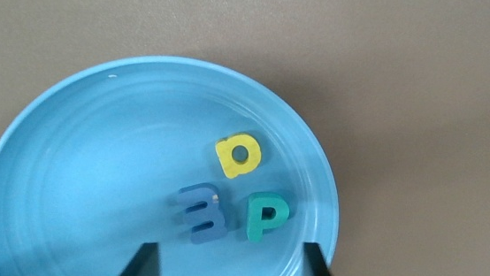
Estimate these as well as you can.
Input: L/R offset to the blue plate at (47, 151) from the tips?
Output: left: 10.3cm
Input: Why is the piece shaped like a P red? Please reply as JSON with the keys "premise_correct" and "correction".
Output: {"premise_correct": false, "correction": "The P-shaped piece is green, not red."}
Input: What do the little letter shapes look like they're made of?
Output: Probably plastic or foam
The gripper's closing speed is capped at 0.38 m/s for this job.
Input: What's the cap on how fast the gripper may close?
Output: 0.38 m/s
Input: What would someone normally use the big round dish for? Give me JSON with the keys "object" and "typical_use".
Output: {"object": "plate", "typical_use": "holding or serving food"}
